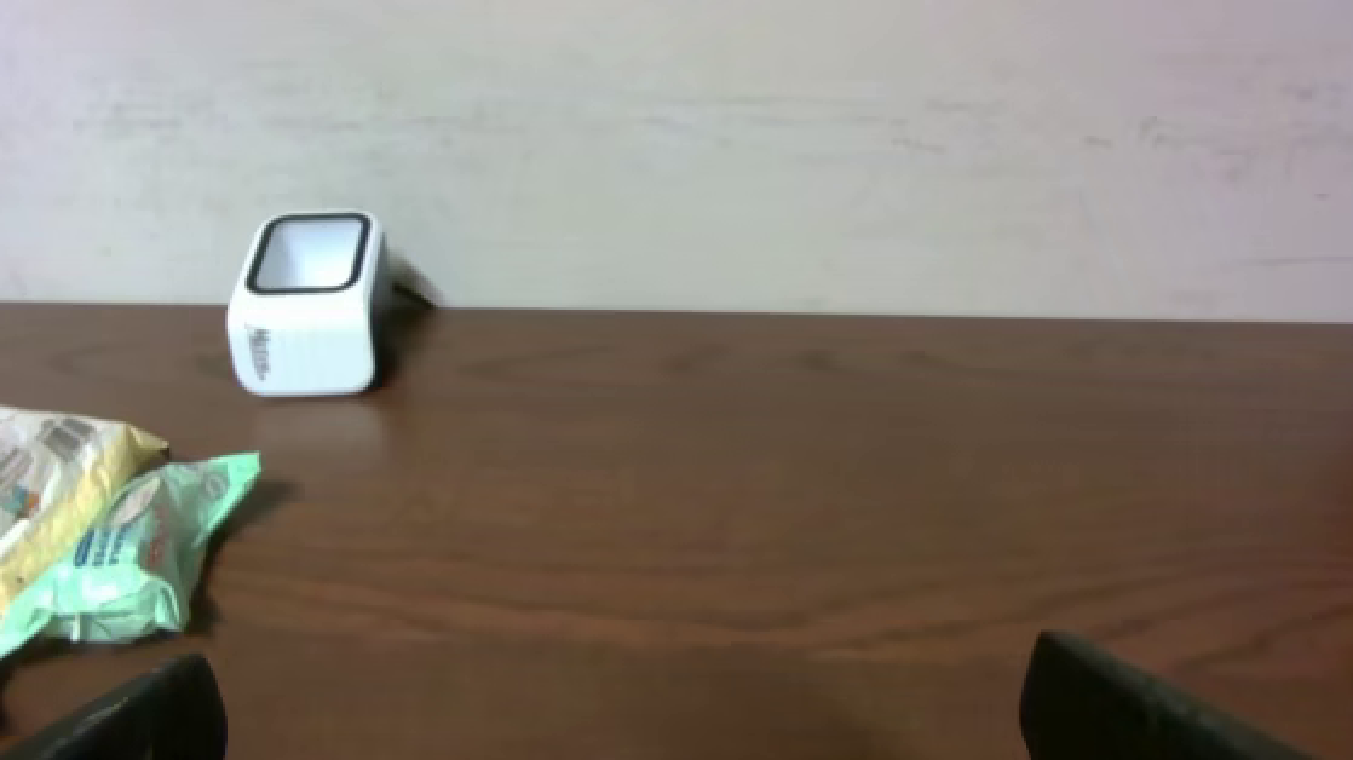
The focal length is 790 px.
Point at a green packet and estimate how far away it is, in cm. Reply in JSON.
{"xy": [112, 594], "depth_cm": 30.4}
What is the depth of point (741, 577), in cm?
35.1
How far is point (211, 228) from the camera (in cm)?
60.1
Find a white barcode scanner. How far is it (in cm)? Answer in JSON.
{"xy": [315, 291], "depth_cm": 47.9}
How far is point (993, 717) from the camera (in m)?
0.28
